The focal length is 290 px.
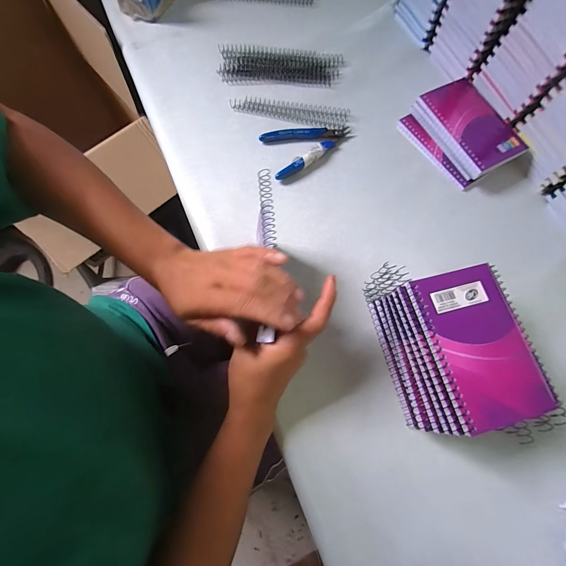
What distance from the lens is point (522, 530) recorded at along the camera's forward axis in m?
0.278

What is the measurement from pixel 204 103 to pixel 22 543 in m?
0.465

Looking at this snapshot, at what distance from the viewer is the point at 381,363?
308 millimetres

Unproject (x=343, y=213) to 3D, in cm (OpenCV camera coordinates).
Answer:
(7.6, -8.8, 36.8)

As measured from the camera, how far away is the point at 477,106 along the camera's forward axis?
386 millimetres

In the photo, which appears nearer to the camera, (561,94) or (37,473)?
(37,473)

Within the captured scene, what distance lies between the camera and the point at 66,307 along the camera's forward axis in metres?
0.253

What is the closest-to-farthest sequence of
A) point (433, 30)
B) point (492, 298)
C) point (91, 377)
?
point (91, 377)
point (492, 298)
point (433, 30)

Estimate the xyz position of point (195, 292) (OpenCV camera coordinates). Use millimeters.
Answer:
(-72, 8, 240)

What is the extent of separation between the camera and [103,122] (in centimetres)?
59.5

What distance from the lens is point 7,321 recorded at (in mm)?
192

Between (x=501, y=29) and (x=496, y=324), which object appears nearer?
(x=496, y=324)

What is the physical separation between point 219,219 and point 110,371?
19.9cm

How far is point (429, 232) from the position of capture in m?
0.363

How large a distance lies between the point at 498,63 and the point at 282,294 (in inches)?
17.14

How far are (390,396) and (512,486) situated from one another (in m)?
0.142

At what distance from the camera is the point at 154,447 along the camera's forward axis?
0.273m

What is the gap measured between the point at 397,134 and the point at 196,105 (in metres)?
0.281

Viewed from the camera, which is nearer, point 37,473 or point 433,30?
point 37,473

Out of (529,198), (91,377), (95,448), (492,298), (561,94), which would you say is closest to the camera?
(95,448)

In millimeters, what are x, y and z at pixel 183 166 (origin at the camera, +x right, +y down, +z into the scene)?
(-129, -151, 380)

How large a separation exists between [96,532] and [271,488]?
3.073 feet

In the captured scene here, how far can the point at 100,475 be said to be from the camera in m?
0.206
